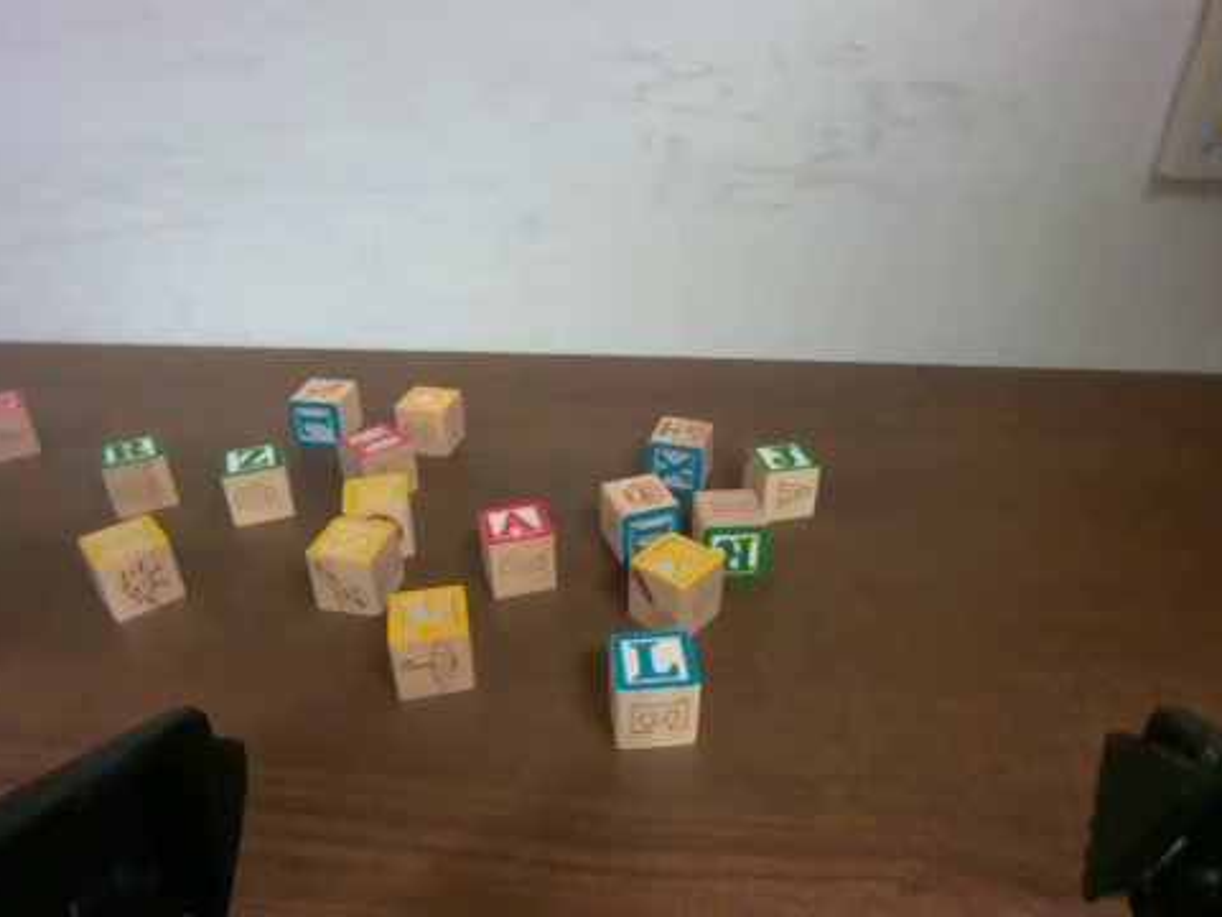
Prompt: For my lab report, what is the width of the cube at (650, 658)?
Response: 3.2 cm

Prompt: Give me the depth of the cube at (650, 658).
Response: 30.1 cm

